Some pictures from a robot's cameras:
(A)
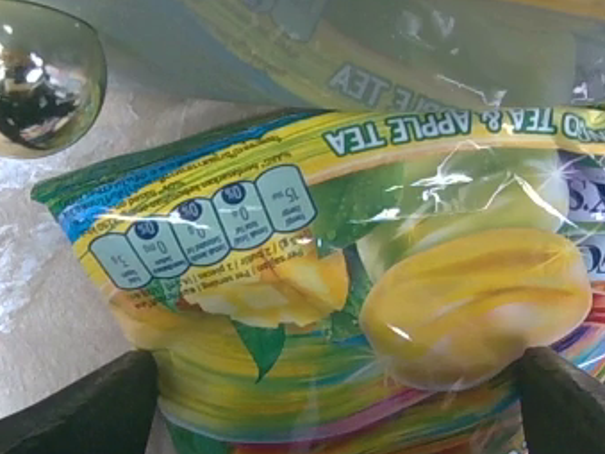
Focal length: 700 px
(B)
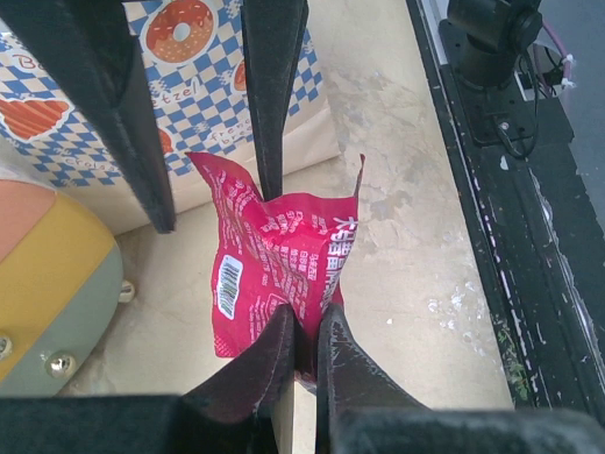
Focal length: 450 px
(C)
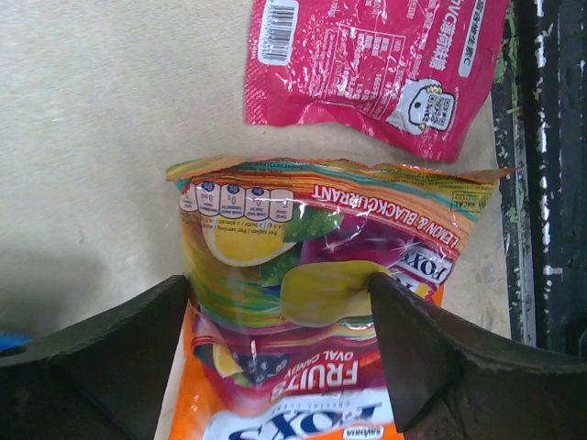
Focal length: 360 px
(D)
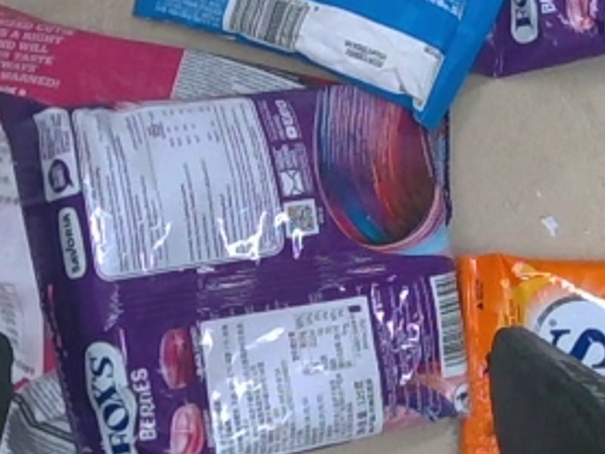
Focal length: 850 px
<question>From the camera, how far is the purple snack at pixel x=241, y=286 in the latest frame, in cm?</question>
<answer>~27.9 cm</answer>
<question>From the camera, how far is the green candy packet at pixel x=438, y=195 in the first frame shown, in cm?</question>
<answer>~12.9 cm</answer>
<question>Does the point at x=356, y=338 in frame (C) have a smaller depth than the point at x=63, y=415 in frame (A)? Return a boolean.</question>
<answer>false</answer>
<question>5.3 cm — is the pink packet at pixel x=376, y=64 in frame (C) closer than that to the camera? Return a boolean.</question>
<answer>false</answer>
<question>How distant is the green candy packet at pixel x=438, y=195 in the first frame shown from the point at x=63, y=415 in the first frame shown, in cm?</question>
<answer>~7.3 cm</answer>
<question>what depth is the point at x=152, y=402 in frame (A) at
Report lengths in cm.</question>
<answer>~14.2 cm</answer>
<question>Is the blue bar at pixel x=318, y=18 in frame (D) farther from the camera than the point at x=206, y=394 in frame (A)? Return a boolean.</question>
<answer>true</answer>
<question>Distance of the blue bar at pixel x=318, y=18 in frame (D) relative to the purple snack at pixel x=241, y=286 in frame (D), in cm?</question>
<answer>~10.2 cm</answer>
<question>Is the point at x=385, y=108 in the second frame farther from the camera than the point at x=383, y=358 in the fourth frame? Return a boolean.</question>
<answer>true</answer>
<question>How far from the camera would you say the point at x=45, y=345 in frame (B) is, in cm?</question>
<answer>~38.7 cm</answer>
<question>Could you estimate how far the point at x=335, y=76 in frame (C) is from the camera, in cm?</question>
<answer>~13.3 cm</answer>
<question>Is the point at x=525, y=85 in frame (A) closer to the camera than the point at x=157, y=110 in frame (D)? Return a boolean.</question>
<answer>true</answer>
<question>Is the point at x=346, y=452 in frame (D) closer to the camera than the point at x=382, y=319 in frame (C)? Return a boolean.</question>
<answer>false</answer>
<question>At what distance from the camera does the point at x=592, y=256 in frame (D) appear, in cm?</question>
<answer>~33.1 cm</answer>
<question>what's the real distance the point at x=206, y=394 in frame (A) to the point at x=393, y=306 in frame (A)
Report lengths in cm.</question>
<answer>~4.0 cm</answer>
